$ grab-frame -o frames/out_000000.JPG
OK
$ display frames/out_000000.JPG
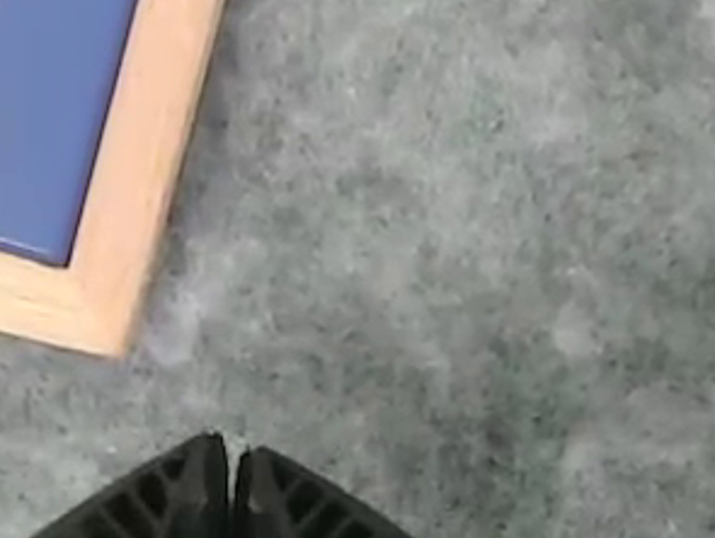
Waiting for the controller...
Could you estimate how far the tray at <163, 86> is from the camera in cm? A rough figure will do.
14cm
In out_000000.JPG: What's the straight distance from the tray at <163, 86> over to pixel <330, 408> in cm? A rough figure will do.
5cm
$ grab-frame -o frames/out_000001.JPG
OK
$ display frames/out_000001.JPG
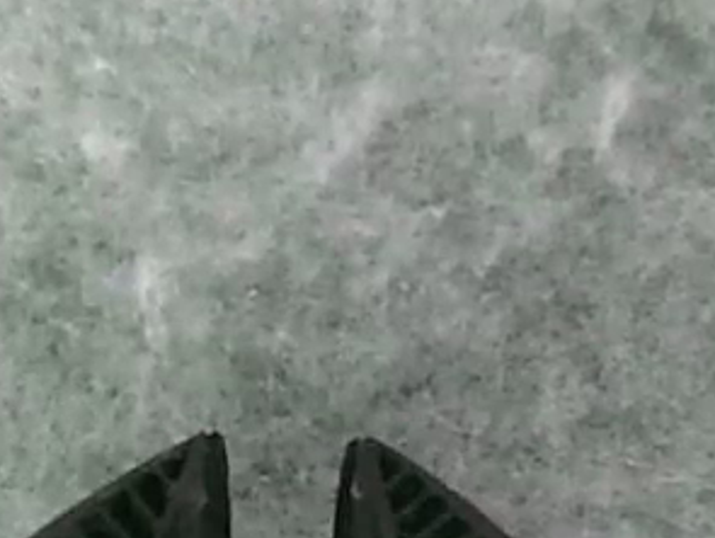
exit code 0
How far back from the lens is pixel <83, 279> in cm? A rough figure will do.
13cm
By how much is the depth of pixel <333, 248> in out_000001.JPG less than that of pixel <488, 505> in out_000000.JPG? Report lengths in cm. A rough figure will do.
2cm
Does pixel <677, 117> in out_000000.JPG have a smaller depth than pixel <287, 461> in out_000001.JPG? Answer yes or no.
no
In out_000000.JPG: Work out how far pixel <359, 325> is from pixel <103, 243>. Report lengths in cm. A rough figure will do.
4cm
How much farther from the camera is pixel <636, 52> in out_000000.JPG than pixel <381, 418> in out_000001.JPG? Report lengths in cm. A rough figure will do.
2cm
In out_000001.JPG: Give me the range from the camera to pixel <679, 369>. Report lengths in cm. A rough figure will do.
14cm
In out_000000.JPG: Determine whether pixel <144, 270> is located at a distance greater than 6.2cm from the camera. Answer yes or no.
yes
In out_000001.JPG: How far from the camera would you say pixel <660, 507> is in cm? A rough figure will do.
14cm
